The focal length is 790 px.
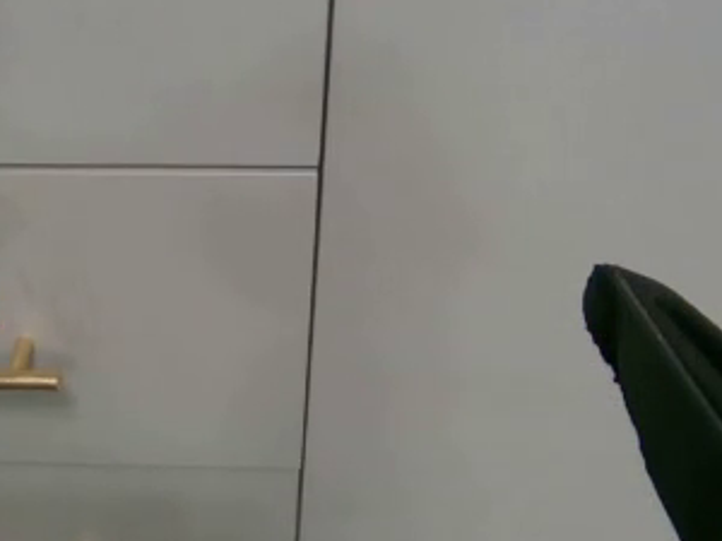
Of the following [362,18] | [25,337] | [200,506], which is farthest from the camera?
[200,506]

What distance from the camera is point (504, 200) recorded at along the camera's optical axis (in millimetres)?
376

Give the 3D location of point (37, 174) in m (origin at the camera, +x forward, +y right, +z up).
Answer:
(0.334, -0.144, 0.043)

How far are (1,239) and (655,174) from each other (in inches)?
11.89

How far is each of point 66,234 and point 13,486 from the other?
235 millimetres

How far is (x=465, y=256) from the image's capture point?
0.398 metres

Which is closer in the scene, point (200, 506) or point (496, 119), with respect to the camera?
point (496, 119)

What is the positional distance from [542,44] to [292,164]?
4.35 inches

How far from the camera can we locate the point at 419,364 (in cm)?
45.1

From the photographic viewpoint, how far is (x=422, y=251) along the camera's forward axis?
39.3 centimetres

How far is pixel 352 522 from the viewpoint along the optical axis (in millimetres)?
565

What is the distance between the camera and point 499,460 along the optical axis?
1.727 feet

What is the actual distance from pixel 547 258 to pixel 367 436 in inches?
6.49

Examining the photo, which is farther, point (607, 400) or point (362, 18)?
point (607, 400)

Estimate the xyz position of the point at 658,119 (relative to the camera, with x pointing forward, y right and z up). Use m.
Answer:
(0.354, 0.121, 0.063)

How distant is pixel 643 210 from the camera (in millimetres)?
391

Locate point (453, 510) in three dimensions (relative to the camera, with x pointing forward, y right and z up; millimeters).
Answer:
(567, 63, -171)

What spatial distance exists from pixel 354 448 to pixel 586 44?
11.13 inches

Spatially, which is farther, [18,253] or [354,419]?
[354,419]

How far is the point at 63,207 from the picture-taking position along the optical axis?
1.142ft

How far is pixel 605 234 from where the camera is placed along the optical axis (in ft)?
1.306

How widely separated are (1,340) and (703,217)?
0.359m

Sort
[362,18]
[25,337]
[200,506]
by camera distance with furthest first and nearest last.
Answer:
[200,506], [25,337], [362,18]
